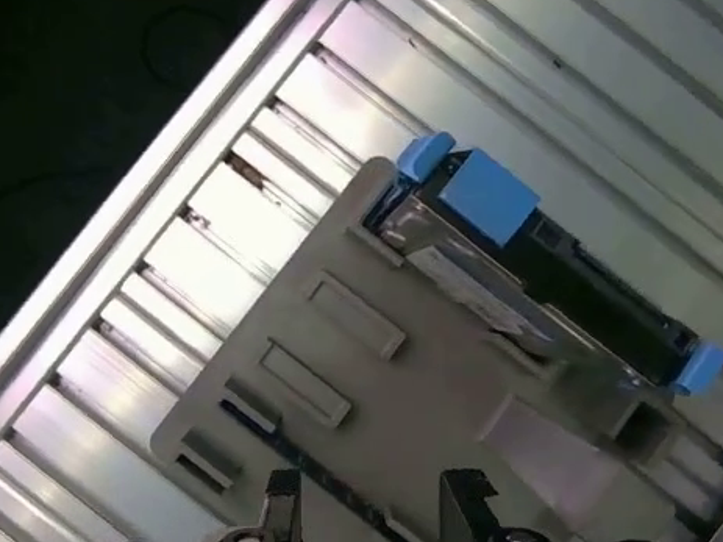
camera-nearest of the spot at pixel (160, 32) and the spot at pixel (402, 197): spot at pixel (402, 197)
the spot at pixel (160, 32) to the spot at pixel (239, 122) straight line (cm): 95.2
measured depth of the spot at pixel (597, 233) (cm): 36.0
deeper of the spot at pixel (494, 539) and the spot at pixel (239, 122): spot at pixel (239, 122)
the spot at pixel (597, 233) ↔ the spot at pixel (402, 197) distance (cm): 18.5
point-to-point distance the spot at pixel (24, 419)–the spot at pixel (494, 539) (cm): 31.3
